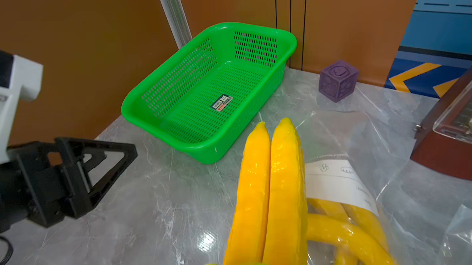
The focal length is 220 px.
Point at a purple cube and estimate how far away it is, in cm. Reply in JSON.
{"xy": [339, 77], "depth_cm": 47.5}
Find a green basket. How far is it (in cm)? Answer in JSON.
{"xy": [196, 102], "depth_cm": 59.0}
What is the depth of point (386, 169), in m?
0.395
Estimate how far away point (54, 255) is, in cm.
41.1
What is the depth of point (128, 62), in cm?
64.9
